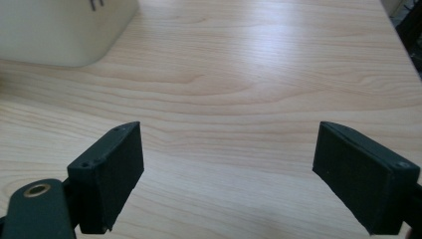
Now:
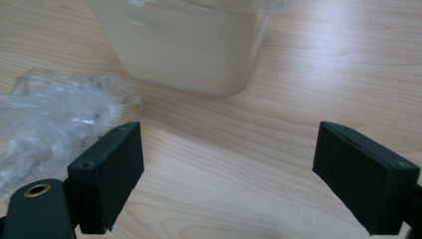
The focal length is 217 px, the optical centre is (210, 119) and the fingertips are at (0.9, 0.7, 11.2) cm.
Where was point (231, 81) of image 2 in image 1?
[80, 49]
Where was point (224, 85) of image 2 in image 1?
[75, 54]
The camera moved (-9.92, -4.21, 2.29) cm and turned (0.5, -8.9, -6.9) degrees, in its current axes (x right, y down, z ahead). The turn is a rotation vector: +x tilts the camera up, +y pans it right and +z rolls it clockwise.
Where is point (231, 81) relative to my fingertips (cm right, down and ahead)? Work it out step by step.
Match in image 1: (80, 49)
Lens distortion: small
Corrected for the turn = (80, 49) rotated by (-0.5, 8.9, 6.9) degrees = (131, 44)
Shift in x = 131 − 231 = -100 px
Pixels from centre = 131 − 210 = -79 px
Depth = (focal length × move right − pixels from centre × move ahead) ÷ shift = (217 × (-9.92) − (-79) × 2.29) ÷ (-100) = (-2152.64 − (-180.91)) ÷ (-100) = -1971.73 ÷ (-100) = 19.7 cm
Right of the camera = (x − centre x) × depth ÷ focal length = (231 − 210) × 19.7 ÷ 217 = 1.9 cm
Down from the camera = (y − centre y) × depth ÷ focal length = (81 − 119) × 19.7 ÷ 217 = -3.4 cm
Offset = (right, down, depth) − fingertips = (1.9, -3.4, 19.7) − (0.9, 0.7, 11.2) = (1.0, -4.1, 8.5) cm
Between the fingers? no
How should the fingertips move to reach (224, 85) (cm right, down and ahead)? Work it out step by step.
Match in image 1: (75, 54)
Lens distortion: small
Corrected for the turn = (75, 54) rotated by (-0.5, 8.9, 6.9) degrees = (126, 48)
Shift in x = 126 − 224 = -98 px
Pixels from centre = 126 − 210 = -84 px
Depth = (focal length × move right − pixels from centre × move ahead) ÷ shift = (217 × (-9.92) − (-84) × 2.29) ÷ (-98) = (-2152.64 − (-192.36)) ÷ (-98) = -1960.28 ÷ (-98) = 20.0 cm
Right of the camera = (x − centre x) × depth ÷ focal length = (224 − 210) × 20.0 ÷ 217 = 1.3 cm
Down from the camera = (y − centre y) × depth ÷ focal length = (85 − 119) × 20.0 ÷ 217 = -3.1 cm
Offset = (right, down, depth) − fingertips = (1.3, -3.1, 20.0) − (0.9, 0.7, 11.2) = (0.4, -3.8, 8.8) cm
Between the fingers? no
